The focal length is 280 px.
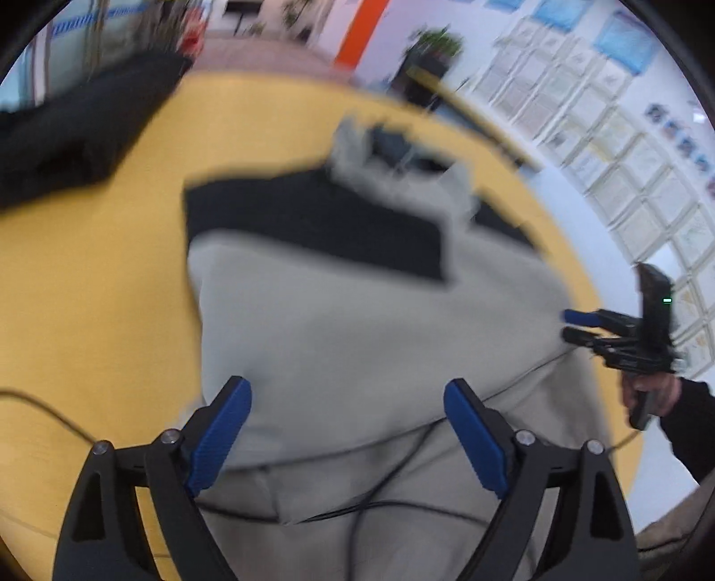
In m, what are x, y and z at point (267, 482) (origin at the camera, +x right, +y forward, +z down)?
(-0.046, 0.132, 0.102)

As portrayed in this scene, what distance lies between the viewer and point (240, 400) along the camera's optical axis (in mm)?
103

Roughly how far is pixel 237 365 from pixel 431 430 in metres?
0.137

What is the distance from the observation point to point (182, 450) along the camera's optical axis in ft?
0.213

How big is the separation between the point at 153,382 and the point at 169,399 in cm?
1.6

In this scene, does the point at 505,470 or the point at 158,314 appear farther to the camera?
the point at 158,314

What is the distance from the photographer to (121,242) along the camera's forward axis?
0.602 feet

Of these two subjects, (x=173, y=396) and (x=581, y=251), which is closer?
(x=173, y=396)

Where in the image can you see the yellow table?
(90, 277)

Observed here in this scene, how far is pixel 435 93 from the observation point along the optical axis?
185.6 cm

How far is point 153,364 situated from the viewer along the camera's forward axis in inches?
5.98

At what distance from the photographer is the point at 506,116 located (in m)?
1.512

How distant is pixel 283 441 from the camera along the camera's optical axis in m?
0.137

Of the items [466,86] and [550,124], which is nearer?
[550,124]

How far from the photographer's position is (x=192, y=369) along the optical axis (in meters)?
0.162

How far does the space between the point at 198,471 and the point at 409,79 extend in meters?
2.967

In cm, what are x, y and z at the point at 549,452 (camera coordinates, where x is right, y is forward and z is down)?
(6.4, 6.1, 4.6)

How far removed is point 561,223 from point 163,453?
2.053 metres
